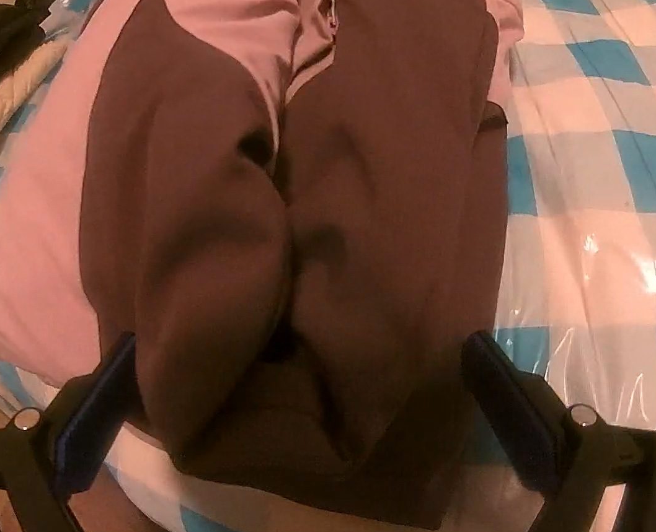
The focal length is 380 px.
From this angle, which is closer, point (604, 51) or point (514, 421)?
point (514, 421)

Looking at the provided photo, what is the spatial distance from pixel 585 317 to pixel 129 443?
24.1 centimetres

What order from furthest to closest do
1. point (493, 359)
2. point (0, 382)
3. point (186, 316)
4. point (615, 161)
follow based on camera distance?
point (0, 382) → point (615, 161) → point (493, 359) → point (186, 316)

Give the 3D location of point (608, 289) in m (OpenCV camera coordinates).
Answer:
(0.118, 0.013, 0.129)

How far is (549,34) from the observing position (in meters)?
0.220

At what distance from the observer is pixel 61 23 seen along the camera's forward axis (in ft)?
1.615

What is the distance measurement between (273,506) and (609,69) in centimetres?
32.4

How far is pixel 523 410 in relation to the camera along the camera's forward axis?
0.251 feet

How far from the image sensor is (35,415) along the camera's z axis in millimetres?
61

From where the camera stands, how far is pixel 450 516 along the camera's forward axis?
11.8cm

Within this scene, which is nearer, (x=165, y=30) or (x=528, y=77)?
(x=165, y=30)

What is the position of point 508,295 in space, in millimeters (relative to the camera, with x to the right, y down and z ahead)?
(76, 14, 148)

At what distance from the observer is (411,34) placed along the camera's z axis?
0.108 m

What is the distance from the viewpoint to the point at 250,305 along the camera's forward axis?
0.254 feet

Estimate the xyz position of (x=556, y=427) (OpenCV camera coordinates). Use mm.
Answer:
(50, 36, 67)

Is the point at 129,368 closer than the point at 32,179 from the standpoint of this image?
Yes

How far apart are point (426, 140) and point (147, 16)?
4.41 inches

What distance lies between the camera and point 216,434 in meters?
0.085

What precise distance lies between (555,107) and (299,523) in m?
0.257

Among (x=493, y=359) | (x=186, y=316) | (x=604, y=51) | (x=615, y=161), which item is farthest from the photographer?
(x=604, y=51)

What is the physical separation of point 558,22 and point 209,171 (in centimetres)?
31.5

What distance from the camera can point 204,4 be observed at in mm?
111

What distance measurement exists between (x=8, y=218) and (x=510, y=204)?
226mm
